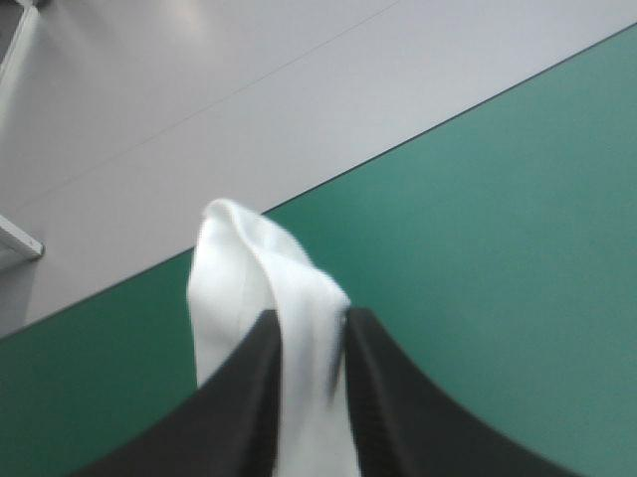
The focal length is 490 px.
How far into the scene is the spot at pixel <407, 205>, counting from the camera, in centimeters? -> Roughly 27.0 centimeters from the viewpoint.
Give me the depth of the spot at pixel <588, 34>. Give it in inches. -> Close to 11.5 inches.
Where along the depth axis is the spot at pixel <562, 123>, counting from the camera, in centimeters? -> I'd estimate 26.0 centimeters.
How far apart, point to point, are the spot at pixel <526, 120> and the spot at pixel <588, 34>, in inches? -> Roughly 2.9 inches.
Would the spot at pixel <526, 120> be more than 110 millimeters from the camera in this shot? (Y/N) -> Y.
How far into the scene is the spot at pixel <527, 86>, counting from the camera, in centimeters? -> 28.7 centimeters or so.
